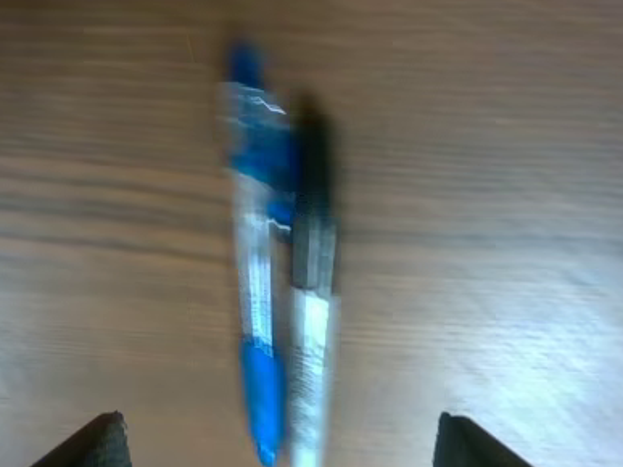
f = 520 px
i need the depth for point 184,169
15.8 cm.

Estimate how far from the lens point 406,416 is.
18.7 cm.

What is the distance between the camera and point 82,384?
18.8 cm.

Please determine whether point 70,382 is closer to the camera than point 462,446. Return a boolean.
False

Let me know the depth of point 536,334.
17.3 cm.

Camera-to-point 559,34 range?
14.1 cm.

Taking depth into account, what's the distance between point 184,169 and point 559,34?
11.0 cm.

